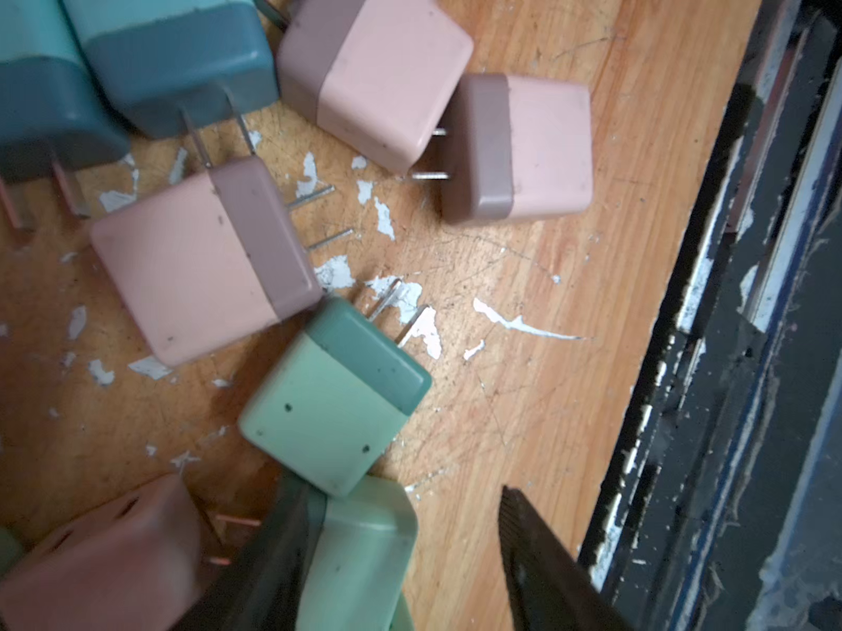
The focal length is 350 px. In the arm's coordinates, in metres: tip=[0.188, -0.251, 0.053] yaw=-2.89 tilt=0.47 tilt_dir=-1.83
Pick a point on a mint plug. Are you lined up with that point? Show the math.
Mint plug: pixel (359, 552)
Going straight down, the gripper lands at: (374, 443)
Error right in the image ~ -0.009 m
Error up in the image ~ -0.020 m
Image right, in the arm's axes = (cos(yaw), sin(yaw)) = (cos(-2.89), sin(-2.89)) = (-0.969, -0.249)
Image up, in the arm's axes = (-sin(yaw), cos(yaw)) = (0.249, -0.969)
Move = error right * image right + error up * image up = -0.009 * (-0.969, -0.249) + (-0.020) * (0.249, -0.969) = (0.004, 0.022) m
Goal = tip + move = (0.188, -0.251) + (0.004, 0.022) = (0.192, -0.229) m
Length of the move = sqrt(0.004**2 + 0.022**2) = 0.022 m
Lined up (within 0.02 m)? 0.022 >= 0.02, so no
